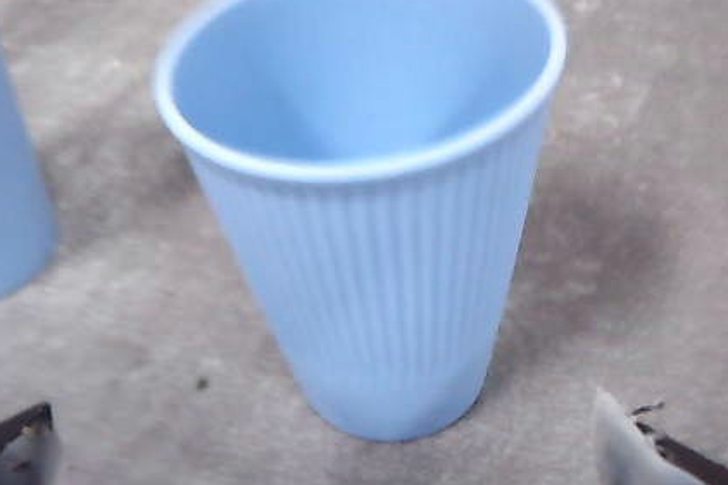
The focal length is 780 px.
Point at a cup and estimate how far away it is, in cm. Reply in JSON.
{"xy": [352, 99], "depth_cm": 20.6}
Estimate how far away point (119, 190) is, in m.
0.308
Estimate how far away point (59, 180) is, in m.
0.317
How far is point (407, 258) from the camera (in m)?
0.152
